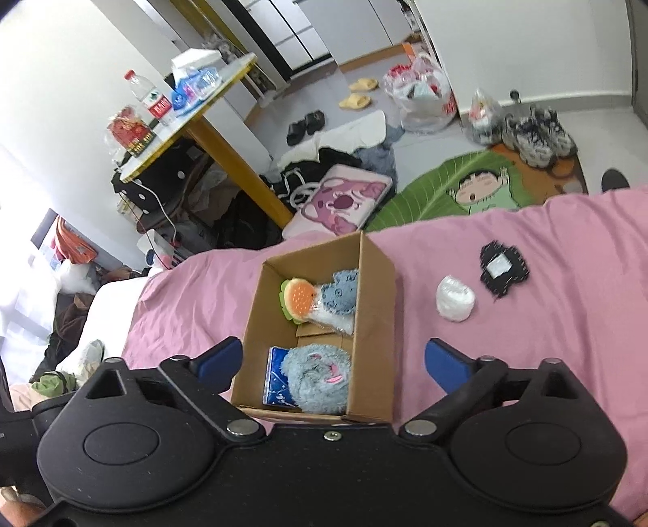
If you measured straight from the green leaf rug at (446, 191) to the yellow-legged table at (197, 113) with a ruler, what would you get?
1: 84.9 cm
2: 170.7 cm
1
How far into the scene is the pink bedcover at (547, 324), counting from the camera?
1: 14.1 cm
2: 26.3 cm
2
At what distance from the camera does the burger toy at (298, 300) appear?
1: 40.6 cm
2: 23.7 cm
1
distance the burger toy at (298, 300) and the pink cushion at (340, 203)
1: 76.0 cm
2: 484.6 cm
3: 140.9 cm
4: 261.3 cm
1
Measure the straight-line distance from the fluffy grey plush at (318, 381) to the pink bedcover at (547, 324).
1: 36.1 cm
2: 25.8 cm
2
how about the pink cushion at (340, 203), is it farther than 60 cm from the camera
1: Yes
2: No
1
Looking at this photo, what's the depth of the open cardboard box at (377, 308)?
1: 14.2 cm
2: 31.0 cm
2
